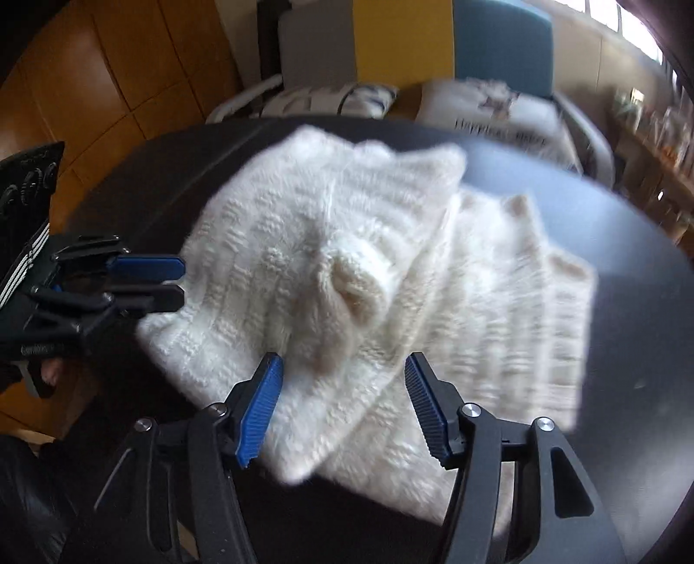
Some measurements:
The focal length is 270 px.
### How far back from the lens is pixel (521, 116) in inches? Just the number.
20.4

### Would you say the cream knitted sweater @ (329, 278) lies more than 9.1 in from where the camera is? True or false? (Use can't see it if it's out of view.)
false

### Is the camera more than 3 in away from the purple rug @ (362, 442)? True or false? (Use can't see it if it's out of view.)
can't see it

